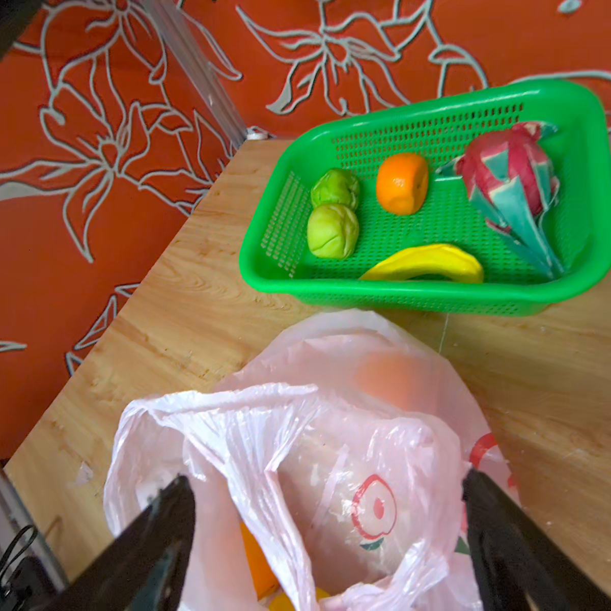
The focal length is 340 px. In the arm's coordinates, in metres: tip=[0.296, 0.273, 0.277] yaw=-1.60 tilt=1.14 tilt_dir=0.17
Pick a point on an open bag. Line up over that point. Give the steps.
Open bag: at (255, 422)
Going straight down, the gripper lands at: (447, 538)
Error right in the image ≈ -0.068 m
Error up in the image ≈ 0.043 m
Image right, in the arm's axes = (cos(yaw), sin(yaw)) = (cos(-1.60), sin(-1.60)) = (-0.029, -1.000)
Image up, in the arm's axes = (-sin(yaw), cos(yaw)) = (1.000, -0.029)
Move = error right · image right + error up · image up = -0.068 · (-0.029, -1.000) + 0.043 · (1.000, -0.029) = (0.045, 0.067) m
New position = tip + move = (0.296, 0.273) + (0.045, 0.067) = (0.341, 0.340) m
Length of the move = √(0.045² + 0.067²) = 0.081 m
Lined up already (within 0.02 m)? 0.081 ≥ 0.02, so no
